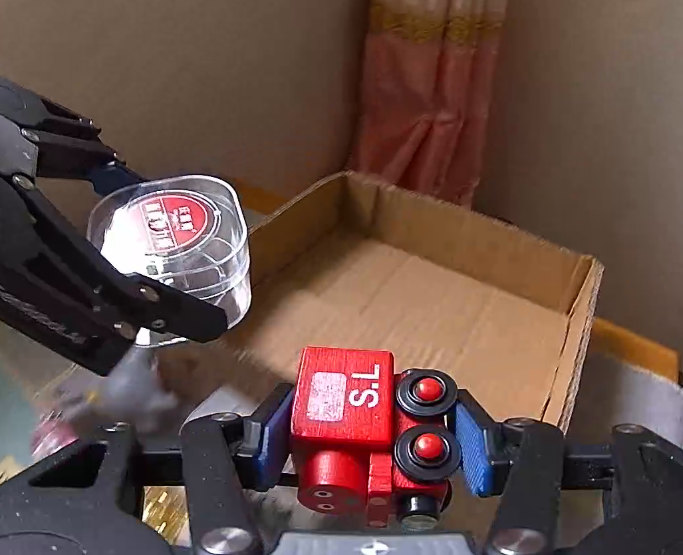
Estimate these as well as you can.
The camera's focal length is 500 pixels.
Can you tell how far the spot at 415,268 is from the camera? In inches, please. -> 17.9 in.
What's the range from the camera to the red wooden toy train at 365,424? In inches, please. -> 4.7 in.
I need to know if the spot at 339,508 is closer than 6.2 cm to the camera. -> No.
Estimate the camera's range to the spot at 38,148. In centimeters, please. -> 17.3 cm.
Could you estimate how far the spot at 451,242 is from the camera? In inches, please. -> 17.4 in.
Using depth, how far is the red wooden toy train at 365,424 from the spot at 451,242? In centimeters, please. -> 34.3 cm.
